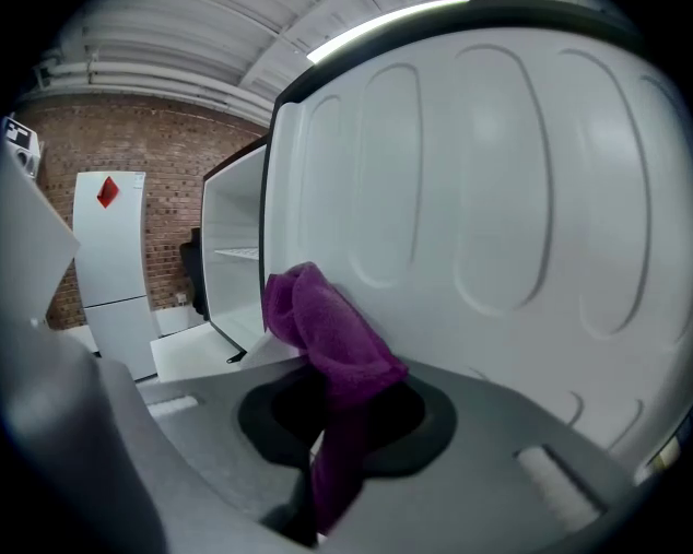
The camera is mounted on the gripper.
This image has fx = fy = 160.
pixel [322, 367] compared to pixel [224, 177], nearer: pixel [322, 367]
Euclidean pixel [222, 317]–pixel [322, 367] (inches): 20.6
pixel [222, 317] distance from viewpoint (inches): 17.3
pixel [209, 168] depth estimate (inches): 47.9
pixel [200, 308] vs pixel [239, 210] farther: pixel [200, 308]
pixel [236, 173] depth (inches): 11.7
